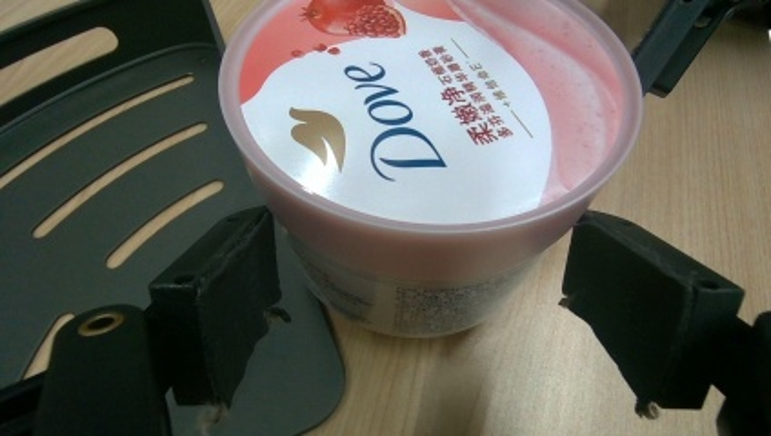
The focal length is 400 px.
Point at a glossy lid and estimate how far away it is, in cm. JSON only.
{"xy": [428, 109], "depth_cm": 7.6}
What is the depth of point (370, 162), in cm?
7.0
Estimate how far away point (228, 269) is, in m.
0.073
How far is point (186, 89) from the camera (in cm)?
21.2
